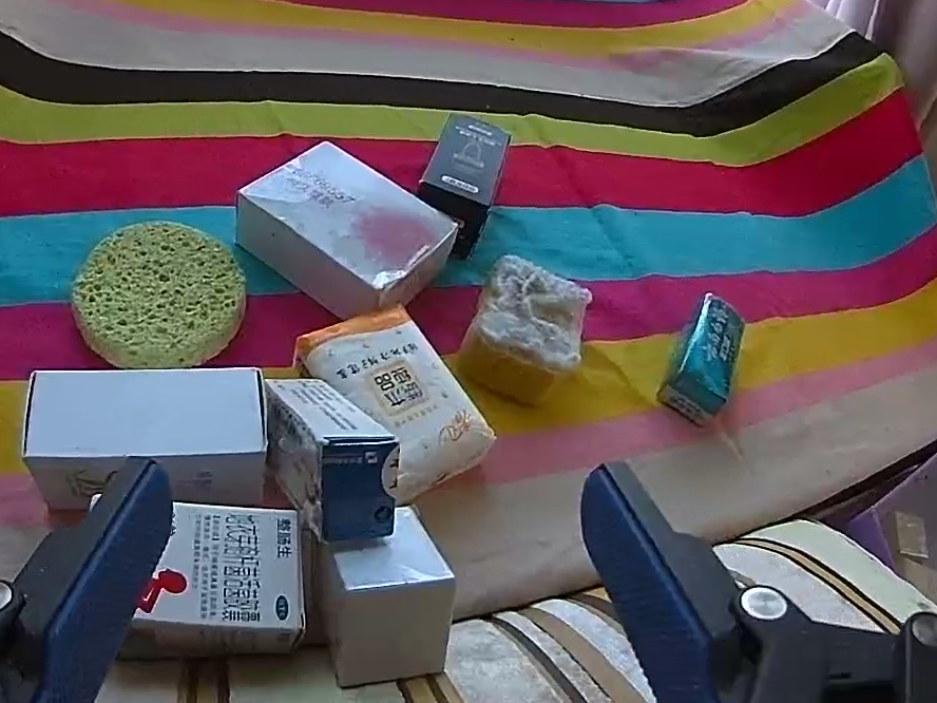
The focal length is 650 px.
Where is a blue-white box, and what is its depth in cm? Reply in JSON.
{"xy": [333, 460], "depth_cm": 17.6}
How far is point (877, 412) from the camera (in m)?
0.337
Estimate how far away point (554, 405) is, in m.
0.292
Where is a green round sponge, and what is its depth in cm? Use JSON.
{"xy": [159, 293], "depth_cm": 27.3}
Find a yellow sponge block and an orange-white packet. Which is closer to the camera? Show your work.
Yellow sponge block: at (523, 328), depth ≈ 28.0 cm
Orange-white packet: at (397, 397), depth ≈ 24.5 cm
Depths: 24.5 < 28.0
Closer: orange-white packet
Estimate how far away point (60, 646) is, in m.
0.066
